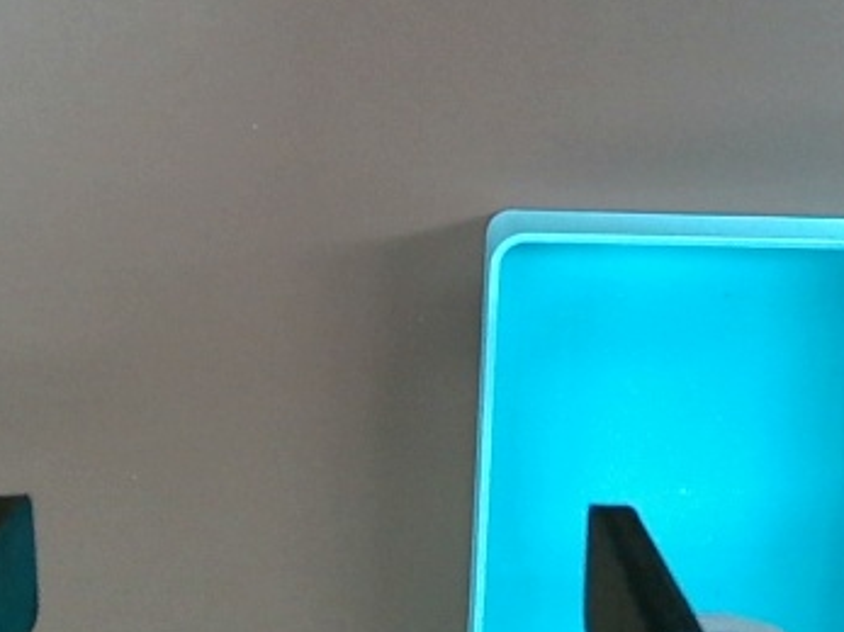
what correction lines the end effector up with the bin seen at [764, 239]? horizontal and vertical
(in m) Use a full sentence.

Getting the TCP in line with the bin seen at [764, 239] takes 0.175 m right and 0.008 m up.

If the end effector travels 0.13 m straight along where it's pointed, does it stop short of the bin seen at [764, 239]? Answer yes or no.

Yes.

